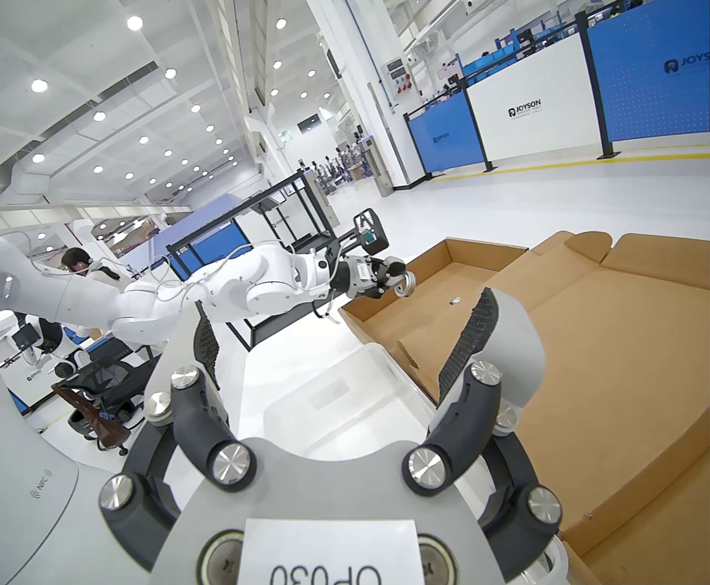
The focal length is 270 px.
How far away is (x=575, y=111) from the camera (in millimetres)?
2236

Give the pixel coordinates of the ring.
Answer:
[408, 282]

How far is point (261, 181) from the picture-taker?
519.6cm

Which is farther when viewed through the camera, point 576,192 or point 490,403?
point 576,192

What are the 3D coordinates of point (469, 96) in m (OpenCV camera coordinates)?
(1.556, -2.408, 3.075)

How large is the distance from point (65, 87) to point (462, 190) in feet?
15.768

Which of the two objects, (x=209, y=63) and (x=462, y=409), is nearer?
(x=462, y=409)

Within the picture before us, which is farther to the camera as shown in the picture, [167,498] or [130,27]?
[130,27]

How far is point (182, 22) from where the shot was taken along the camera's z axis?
2.934 m

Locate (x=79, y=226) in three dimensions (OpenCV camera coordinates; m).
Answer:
(-4.458, -1.182, 4.459)

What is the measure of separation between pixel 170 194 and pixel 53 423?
436.5cm

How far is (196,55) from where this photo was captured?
3557 mm

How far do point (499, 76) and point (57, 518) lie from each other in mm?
4022

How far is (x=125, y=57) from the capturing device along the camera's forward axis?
9.574 ft

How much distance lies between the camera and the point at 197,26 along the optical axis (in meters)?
3.060

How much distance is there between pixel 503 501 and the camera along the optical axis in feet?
0.225

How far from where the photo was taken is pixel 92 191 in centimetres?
486.4

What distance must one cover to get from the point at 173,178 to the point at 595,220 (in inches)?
260.72
